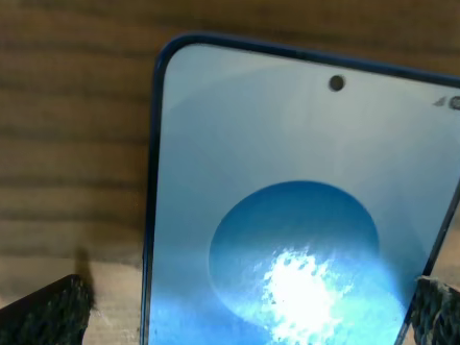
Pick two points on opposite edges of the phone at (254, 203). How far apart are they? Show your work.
True size ≈ 8.5 cm
Endpoints: (147, 198), (452, 215)
Size in the image = √((452 - 147)² + (215 - 198)²) = 305 px
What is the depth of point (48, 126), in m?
0.083
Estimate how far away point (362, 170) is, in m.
0.087
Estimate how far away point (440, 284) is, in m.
0.092
